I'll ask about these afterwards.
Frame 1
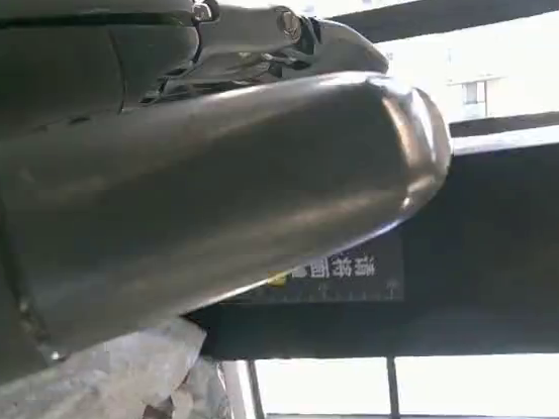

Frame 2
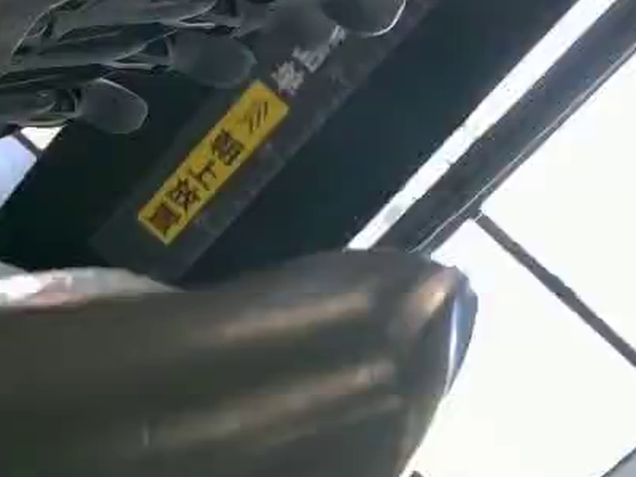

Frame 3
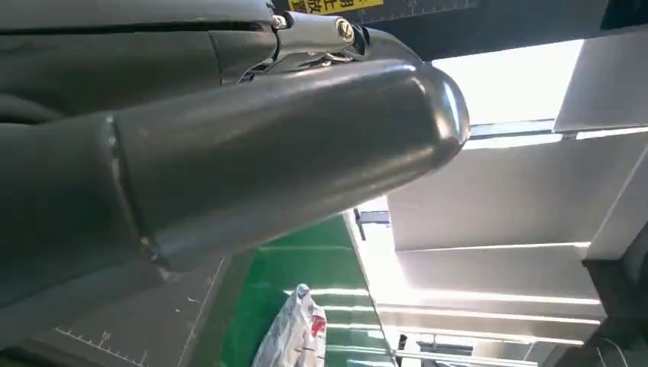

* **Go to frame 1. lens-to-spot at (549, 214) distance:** 27 cm.
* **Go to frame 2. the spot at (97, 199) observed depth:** 34 cm.
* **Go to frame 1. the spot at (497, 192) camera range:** 28 cm.
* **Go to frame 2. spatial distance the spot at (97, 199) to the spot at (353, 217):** 13 cm.
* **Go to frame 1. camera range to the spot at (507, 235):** 28 cm.
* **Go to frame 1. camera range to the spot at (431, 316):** 30 cm.
